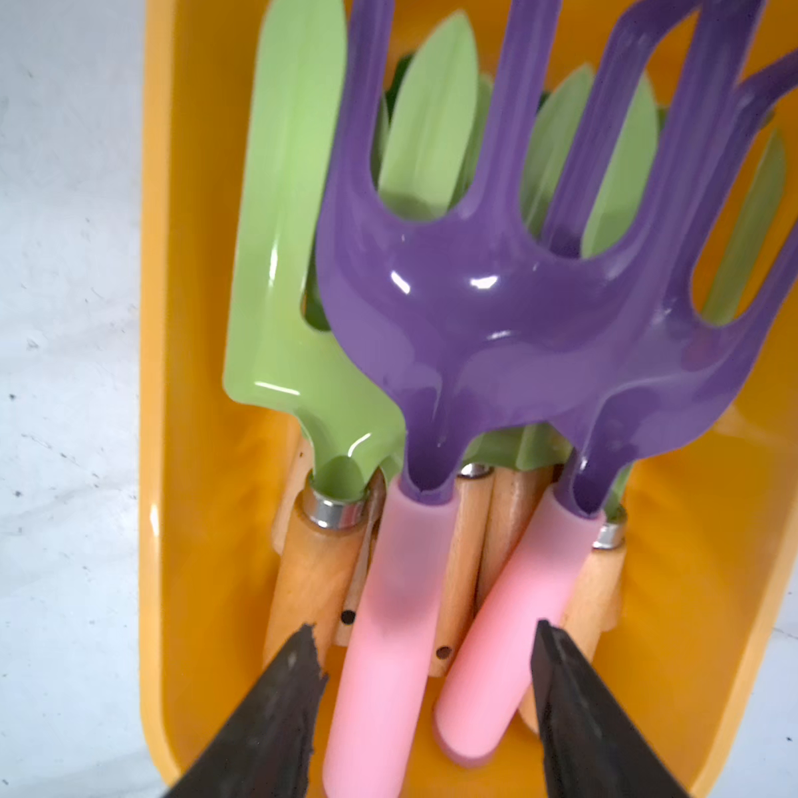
The end effector points straight at the yellow-orange storage box at <169, 347> after shifting 55 mm to the left and 56 mm up.
For the fingertips to be even with the yellow-orange storage box at <169, 347>, the arm must advance 24 mm.
